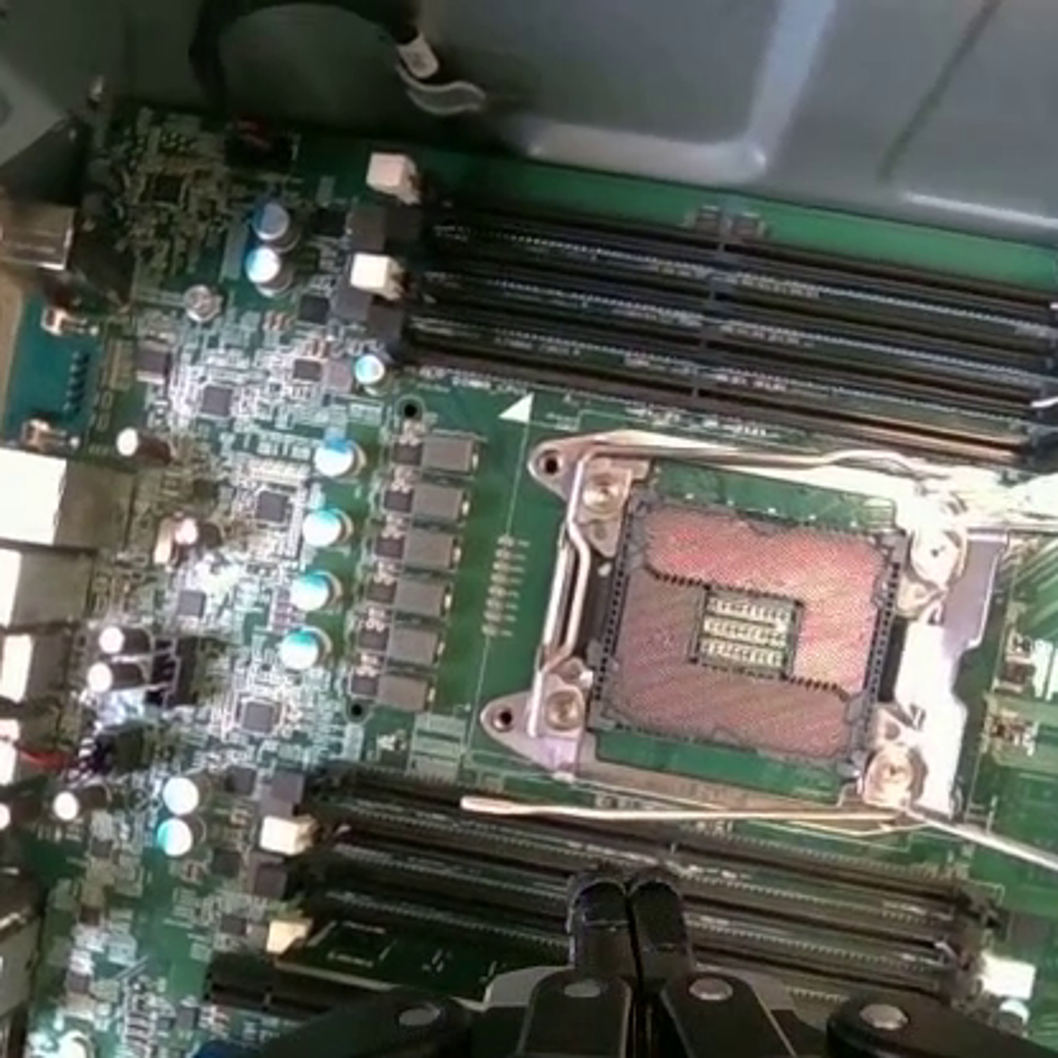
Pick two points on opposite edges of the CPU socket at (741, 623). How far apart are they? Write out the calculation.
Actual size ≈ 7.5 cm
Endpoints: (713, 804), (768, 452)
Apparent size = √((768 − 713)² + (804 − 452)²) = 356 px
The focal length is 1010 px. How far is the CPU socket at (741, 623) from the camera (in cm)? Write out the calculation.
Distance from the camera = focal length × actual size ÷ apparent size = 1010 × 7.5 ÷ 356 = 21.3 cm
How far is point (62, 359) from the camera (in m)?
0.22
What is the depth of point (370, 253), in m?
0.21
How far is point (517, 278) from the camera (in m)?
0.21
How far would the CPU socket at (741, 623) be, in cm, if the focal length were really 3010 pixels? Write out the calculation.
Distance from the camera = focal length × actual size ÷ apparent size = 3010 × 7.5 ÷ 356 = 63.4 cm
